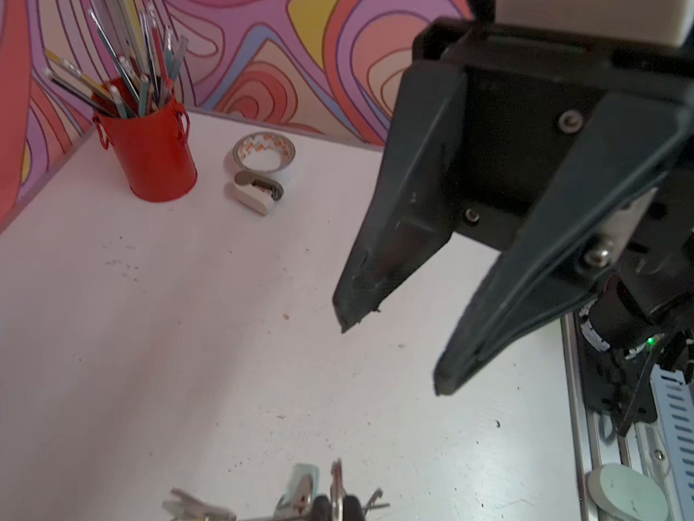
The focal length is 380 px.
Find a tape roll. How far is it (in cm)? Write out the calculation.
Location: (264, 143)
Edges: (236, 142), (294, 164)
Span in the image = sqrt((294 - 236)^2 + (164 - 142)^2) = 62 px
Actual span: about 9.4 cm
Depth = focal length * actual span / span in the image = 380 * 9.4 / 62 = 57.6 cm
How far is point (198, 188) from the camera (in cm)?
54.0
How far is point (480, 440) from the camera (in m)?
0.379
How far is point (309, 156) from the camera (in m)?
0.590
